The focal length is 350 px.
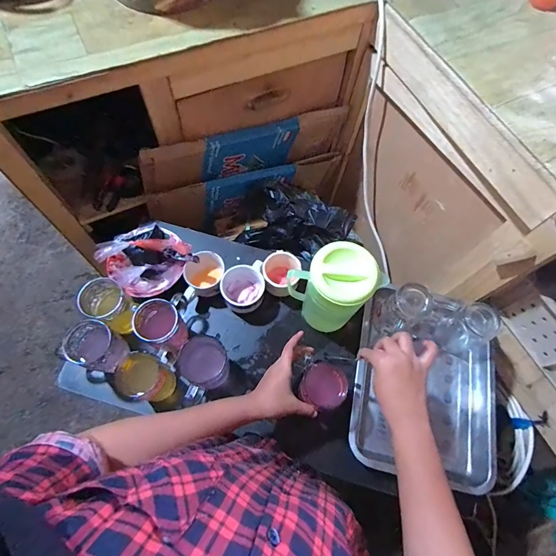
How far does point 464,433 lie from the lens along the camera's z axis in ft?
2.146

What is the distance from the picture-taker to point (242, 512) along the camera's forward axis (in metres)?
0.263

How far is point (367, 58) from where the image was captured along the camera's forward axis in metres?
0.792

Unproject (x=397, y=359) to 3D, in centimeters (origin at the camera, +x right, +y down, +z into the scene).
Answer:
(16.5, 11.2, 48.1)

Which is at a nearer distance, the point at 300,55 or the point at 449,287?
the point at 300,55

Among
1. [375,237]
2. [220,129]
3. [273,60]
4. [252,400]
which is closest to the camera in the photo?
[252,400]

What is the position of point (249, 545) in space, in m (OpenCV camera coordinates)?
(-0.019, 0.182, 0.236)

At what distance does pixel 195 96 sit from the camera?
2.266ft

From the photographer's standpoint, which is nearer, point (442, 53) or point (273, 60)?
point (442, 53)

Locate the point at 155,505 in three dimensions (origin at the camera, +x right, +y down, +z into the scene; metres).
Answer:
(-0.083, 0.155, 0.237)

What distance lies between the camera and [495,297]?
30.28 inches

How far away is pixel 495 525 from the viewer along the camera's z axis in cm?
107.2

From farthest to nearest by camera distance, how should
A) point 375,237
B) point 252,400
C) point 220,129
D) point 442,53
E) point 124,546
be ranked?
point 375,237 → point 220,129 → point 442,53 → point 252,400 → point 124,546

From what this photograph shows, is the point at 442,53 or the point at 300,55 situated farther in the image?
the point at 300,55

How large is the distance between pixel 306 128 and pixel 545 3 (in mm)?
536

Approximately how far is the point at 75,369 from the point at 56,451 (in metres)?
0.393

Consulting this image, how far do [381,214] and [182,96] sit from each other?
59.2 cm

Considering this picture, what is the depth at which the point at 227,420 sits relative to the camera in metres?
0.493

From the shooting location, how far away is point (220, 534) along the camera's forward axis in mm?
237

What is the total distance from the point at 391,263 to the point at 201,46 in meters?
0.703

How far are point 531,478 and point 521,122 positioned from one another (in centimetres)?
109.9

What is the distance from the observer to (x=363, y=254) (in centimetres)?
55.5

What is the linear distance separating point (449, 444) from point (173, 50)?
0.871m
